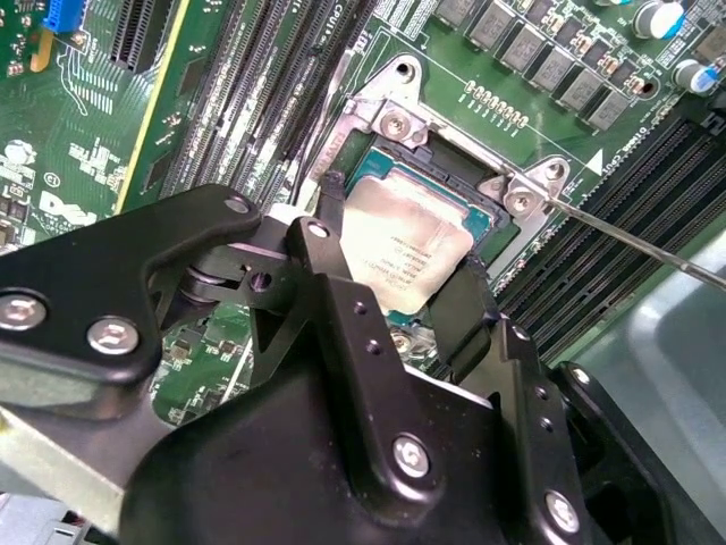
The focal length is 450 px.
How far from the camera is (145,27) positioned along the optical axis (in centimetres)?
11.4

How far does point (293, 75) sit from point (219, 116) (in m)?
0.025

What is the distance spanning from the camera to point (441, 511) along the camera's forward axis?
0.211 ft

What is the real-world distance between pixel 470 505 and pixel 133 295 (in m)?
0.061

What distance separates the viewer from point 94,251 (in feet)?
0.241

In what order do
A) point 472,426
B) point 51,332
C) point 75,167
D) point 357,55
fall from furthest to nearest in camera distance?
point 75,167 → point 357,55 → point 472,426 → point 51,332

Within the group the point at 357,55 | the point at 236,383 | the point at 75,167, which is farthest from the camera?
the point at 236,383

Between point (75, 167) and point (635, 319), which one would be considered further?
point (635, 319)

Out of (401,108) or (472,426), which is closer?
(472,426)

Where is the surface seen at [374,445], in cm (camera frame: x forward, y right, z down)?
(6.1, 0.2, 2.4)

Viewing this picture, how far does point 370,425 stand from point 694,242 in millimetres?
147

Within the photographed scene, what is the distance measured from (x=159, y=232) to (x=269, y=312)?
0.035m

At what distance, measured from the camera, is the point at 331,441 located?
0.066 metres

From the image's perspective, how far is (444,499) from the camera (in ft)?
0.217

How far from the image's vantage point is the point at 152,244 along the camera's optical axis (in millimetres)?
81

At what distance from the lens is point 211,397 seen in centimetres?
20.4

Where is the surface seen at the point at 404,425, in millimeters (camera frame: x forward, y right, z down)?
(66, 6, 23)

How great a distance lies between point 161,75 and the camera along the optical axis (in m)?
0.098

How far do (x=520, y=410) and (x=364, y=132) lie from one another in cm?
8.9

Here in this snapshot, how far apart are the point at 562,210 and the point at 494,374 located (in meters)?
0.059

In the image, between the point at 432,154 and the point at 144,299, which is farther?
the point at 432,154

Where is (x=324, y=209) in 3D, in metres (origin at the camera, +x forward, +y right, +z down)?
(0.122, -0.010, -0.016)

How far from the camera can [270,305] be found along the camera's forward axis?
0.356 feet
